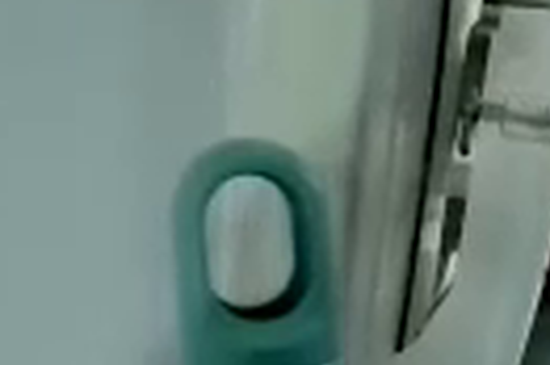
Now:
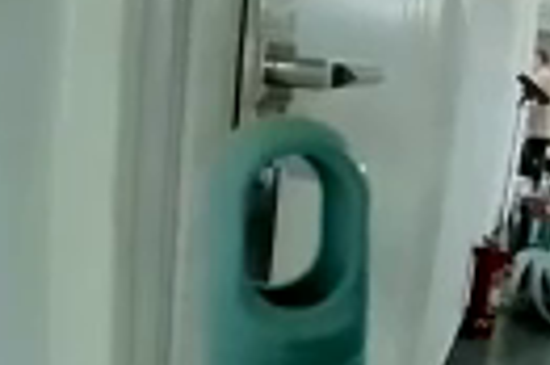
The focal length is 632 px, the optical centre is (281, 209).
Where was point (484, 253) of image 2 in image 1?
out of view
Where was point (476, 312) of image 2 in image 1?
out of view
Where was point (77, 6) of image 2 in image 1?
out of view
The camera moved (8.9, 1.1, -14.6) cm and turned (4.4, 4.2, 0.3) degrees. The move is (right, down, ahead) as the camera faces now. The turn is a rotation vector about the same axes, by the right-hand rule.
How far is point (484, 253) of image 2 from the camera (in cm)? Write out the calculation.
Match in image 1: out of view, so can't triangulate
Depth ≈ 254.8 cm
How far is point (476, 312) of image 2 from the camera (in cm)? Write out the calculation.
Match in image 1: out of view, so can't triangulate
Depth ≈ 258.5 cm
